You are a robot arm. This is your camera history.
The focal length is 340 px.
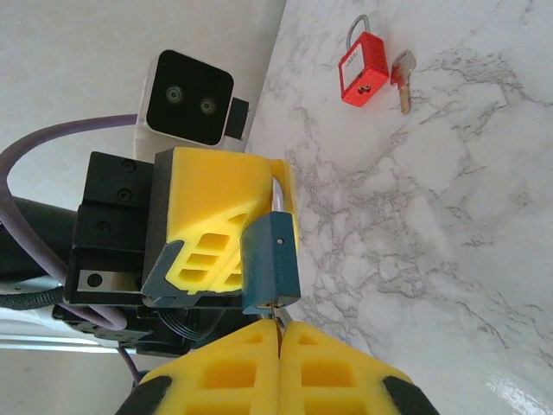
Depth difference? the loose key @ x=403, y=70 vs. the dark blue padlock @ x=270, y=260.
roughly 157 millimeters
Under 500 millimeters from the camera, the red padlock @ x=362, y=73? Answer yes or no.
yes
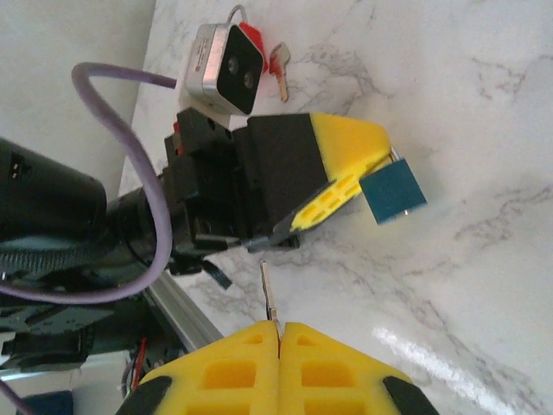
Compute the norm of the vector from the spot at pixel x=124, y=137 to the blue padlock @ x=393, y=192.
roughly 120 millimeters
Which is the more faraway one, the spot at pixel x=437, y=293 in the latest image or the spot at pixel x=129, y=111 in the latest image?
the spot at pixel x=129, y=111 in the latest image
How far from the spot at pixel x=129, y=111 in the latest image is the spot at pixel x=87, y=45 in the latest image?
roughly 122 millimeters
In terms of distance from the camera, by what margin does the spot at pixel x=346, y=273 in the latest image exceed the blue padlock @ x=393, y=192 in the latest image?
roughly 41 millimeters
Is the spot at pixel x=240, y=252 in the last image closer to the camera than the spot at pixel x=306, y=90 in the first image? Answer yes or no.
yes
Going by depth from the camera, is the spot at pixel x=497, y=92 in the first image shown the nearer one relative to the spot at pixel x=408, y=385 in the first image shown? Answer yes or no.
no
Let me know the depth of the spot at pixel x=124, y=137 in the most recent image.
roughly 131 millimeters
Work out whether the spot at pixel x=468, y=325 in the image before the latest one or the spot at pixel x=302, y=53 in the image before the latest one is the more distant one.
the spot at pixel x=302, y=53 in the image before the latest one
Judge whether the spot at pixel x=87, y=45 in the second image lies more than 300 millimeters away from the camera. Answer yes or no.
yes
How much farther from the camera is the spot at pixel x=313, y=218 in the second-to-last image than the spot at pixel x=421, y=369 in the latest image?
174 millimeters
